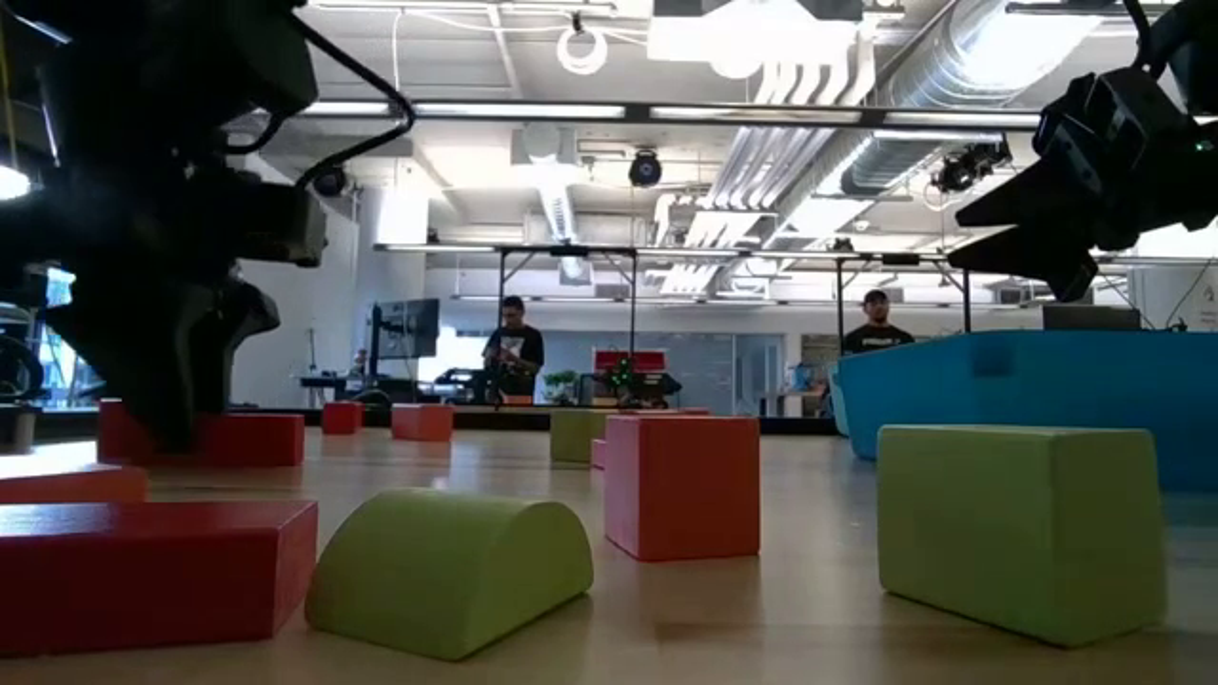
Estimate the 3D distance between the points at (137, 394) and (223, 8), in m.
0.178
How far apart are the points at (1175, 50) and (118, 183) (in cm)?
61.6
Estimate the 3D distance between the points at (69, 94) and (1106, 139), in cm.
55.3
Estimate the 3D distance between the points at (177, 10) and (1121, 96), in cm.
47.9
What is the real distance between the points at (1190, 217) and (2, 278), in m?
0.620
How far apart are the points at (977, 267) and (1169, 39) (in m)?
0.178
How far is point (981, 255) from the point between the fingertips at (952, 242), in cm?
3.1
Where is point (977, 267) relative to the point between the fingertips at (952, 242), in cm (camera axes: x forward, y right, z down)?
1.2, 2.5, 1.6
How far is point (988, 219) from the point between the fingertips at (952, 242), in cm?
3.6
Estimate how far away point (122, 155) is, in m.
0.299
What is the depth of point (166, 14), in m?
0.285
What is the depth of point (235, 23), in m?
0.280
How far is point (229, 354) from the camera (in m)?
0.348
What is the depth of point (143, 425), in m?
0.284
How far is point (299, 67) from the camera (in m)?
0.317
